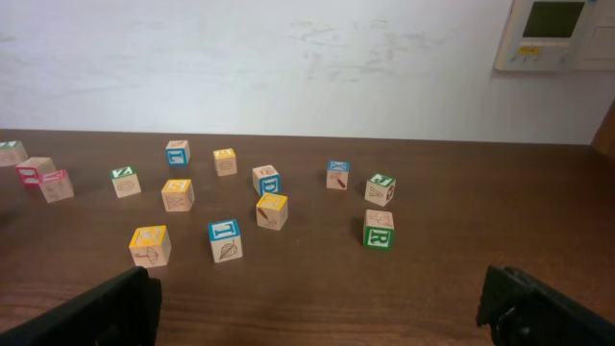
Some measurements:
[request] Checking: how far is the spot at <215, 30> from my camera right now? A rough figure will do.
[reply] roughly 0.54 m
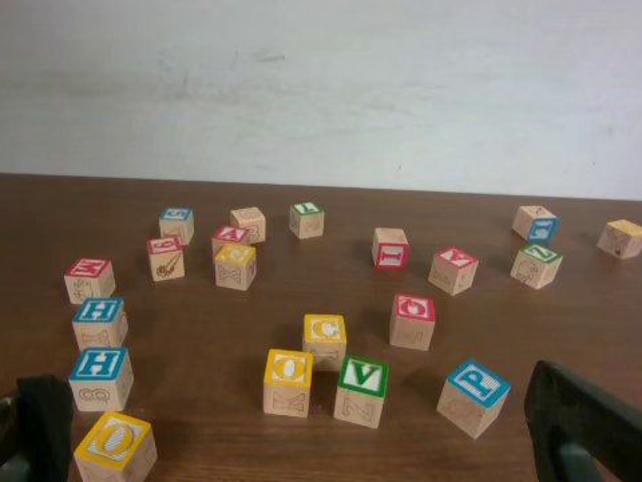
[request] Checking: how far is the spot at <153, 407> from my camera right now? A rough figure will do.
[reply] roughly 0.28 m
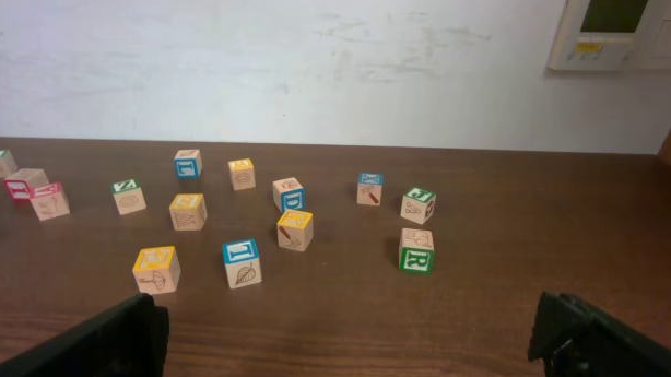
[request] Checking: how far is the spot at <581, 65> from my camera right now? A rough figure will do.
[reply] roughly 0.56 m
